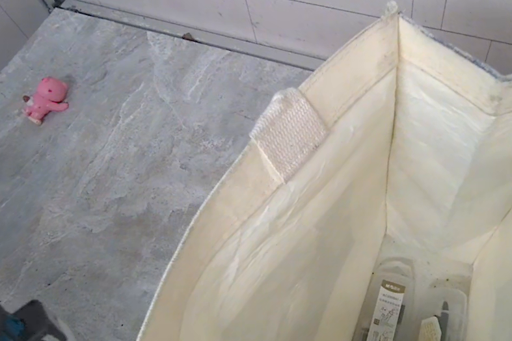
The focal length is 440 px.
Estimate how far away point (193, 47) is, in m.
0.67
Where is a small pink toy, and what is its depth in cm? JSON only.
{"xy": [51, 92], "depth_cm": 61.5}
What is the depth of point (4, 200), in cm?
57.8
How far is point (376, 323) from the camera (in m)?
0.43
